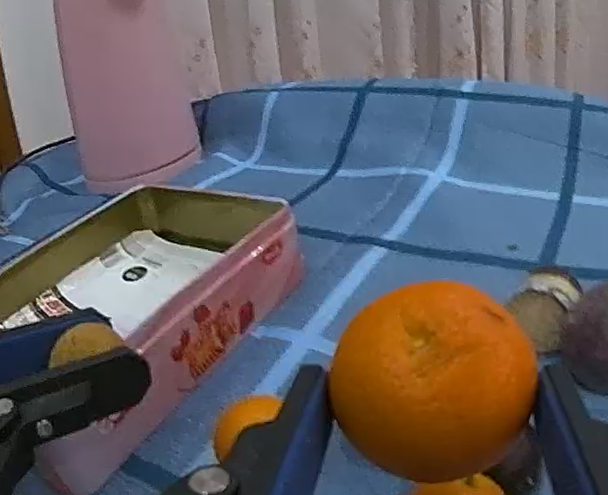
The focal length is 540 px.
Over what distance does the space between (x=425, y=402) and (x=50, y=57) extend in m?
1.246

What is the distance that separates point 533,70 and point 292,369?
68.24 inches

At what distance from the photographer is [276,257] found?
303 mm

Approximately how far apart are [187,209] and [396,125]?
215 millimetres

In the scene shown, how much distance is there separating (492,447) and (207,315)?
7.19 inches

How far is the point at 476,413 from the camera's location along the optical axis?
96 mm

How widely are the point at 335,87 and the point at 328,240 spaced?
232 mm

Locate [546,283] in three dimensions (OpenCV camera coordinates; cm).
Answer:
(11.3, 1.7, 23.1)

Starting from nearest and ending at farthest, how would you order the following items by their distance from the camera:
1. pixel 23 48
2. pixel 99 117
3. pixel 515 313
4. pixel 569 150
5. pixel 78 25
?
pixel 515 313, pixel 569 150, pixel 78 25, pixel 99 117, pixel 23 48

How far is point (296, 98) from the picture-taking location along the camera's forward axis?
547mm

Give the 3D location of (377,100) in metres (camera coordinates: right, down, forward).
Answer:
(0.068, -0.143, 0.502)

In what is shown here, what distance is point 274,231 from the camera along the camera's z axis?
0.983ft

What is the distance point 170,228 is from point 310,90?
232 mm

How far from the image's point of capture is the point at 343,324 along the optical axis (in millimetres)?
279

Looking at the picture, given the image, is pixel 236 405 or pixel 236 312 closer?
pixel 236 405

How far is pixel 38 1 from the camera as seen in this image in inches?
39.77

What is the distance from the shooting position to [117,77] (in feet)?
1.595

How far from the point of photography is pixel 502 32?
149.1 centimetres

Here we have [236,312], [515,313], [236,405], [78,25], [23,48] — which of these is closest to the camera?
[236,405]

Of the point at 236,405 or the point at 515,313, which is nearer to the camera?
the point at 236,405

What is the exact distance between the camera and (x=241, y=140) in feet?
1.872

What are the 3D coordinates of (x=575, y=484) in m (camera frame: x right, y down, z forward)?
(0.043, 0.040, 0.074)

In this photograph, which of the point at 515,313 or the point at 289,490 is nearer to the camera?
the point at 289,490
